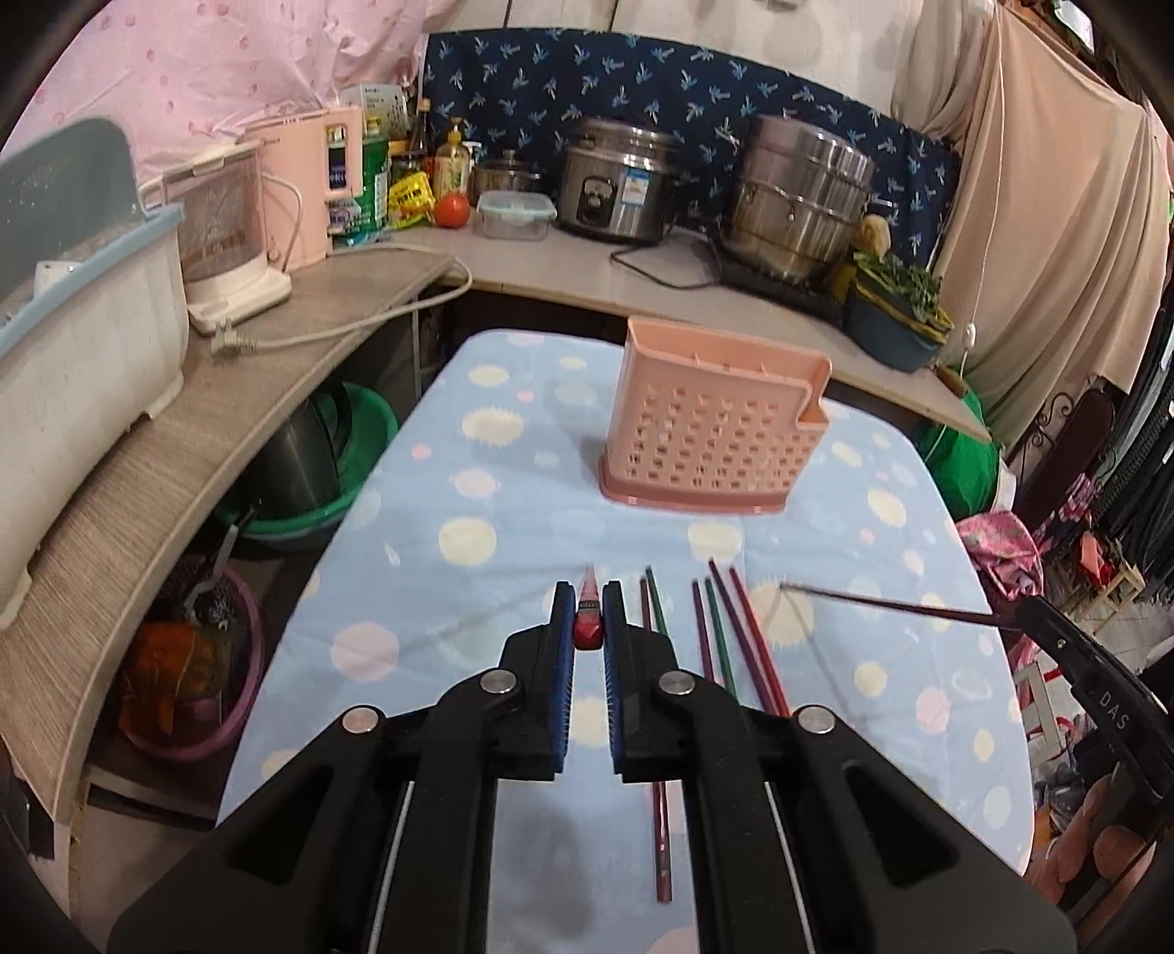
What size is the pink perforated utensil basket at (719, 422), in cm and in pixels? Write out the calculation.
True span ~ 15.7 cm
Opposite edges: (701, 511), (735, 334)
Apparent span = sqrt((735 - 701)**2 + (511 - 334)**2) = 180 px
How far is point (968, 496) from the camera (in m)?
0.786
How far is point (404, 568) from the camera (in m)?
0.309
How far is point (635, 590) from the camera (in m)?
0.331
